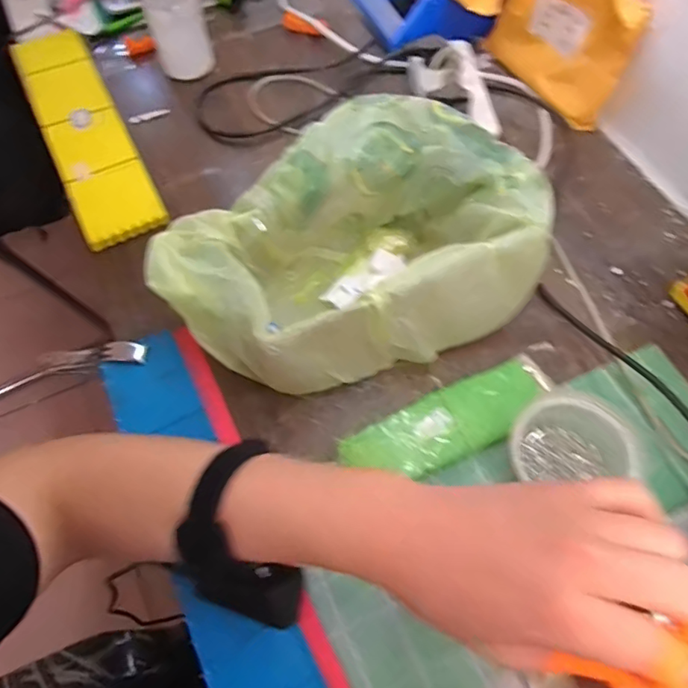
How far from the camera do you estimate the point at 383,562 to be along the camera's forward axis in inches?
10.19

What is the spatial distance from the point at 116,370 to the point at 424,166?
0.327 metres

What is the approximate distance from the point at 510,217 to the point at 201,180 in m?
0.369

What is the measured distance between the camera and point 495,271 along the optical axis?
44.1 cm

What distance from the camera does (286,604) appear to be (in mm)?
328

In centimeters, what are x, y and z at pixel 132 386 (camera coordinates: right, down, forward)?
(-18.6, 3.8, 47.0)

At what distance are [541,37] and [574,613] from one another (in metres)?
0.645

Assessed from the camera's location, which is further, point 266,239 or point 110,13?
point 110,13

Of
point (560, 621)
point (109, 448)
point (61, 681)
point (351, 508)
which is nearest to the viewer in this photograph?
point (560, 621)

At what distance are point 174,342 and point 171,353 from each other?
1.0cm

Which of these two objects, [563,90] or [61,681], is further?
[563,90]

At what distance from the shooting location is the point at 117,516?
0.988 feet

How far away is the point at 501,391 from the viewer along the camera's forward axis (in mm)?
470

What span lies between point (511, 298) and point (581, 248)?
0.468 ft

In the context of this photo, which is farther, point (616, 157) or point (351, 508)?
point (616, 157)

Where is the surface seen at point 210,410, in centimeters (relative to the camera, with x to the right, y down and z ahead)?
(-11.6, 5.8, 46.5)

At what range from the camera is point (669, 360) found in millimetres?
497

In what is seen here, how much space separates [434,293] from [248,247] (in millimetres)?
166

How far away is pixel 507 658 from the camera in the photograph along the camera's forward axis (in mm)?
244

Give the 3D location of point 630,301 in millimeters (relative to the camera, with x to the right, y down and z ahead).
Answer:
(284, -42, 529)

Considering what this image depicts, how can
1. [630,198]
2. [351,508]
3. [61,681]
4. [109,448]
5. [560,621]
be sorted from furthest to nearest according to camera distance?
[630,198], [61,681], [109,448], [351,508], [560,621]

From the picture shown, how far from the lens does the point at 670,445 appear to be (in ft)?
1.477

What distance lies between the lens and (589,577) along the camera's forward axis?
221 mm
